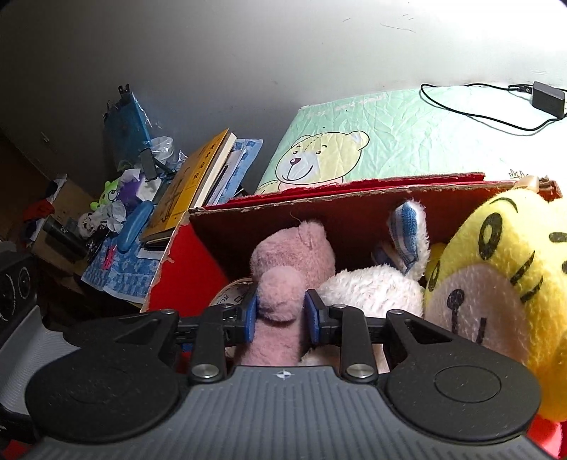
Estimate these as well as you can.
* **the green bear-print mat seen at (390,142) depth estimate (mm):** 359
* **camera range gap the tape roll seen at (230,294) over the blue checked ear seen at (404,231) (mm):** 122
* **camera-nearest of the pink plush toy seen at (291,248) and the yellow tiger plush seen at (496,265):** yellow tiger plush
* **range to the open red cardboard box seen at (184,269) (mm):** 227
* **deeper object, the surface at (373,57) vs the surface at (494,330):** surface at (373,57)
* **the yellow tiger plush seen at (496,265) to the tape roll seen at (230,294) straight line (mm):** 230
* **the surface at (403,218) z-depth (mm):** 136
* **the surface at (390,34) depth (from camera) (mm):** 343
